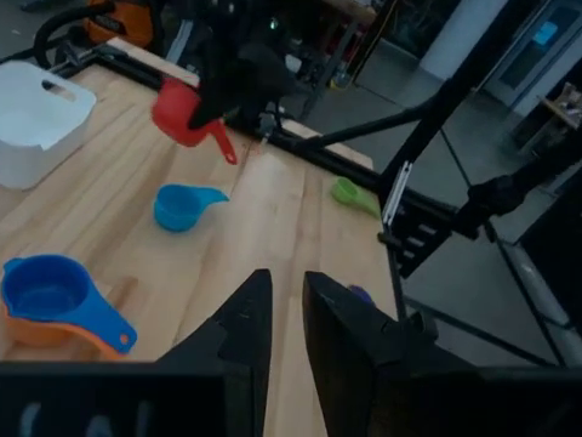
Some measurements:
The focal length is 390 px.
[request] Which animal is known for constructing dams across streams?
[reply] The beaver
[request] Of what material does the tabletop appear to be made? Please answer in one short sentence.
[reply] The tabletop appears to be made of light-coloured wood.
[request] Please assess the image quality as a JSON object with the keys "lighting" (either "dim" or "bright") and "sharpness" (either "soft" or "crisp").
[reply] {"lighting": "dim", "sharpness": "soft"}
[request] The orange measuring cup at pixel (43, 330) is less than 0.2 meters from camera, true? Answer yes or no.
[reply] no
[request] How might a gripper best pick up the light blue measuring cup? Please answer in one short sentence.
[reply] It should grasp the cup firmly by its handle and keep it level while lifting.
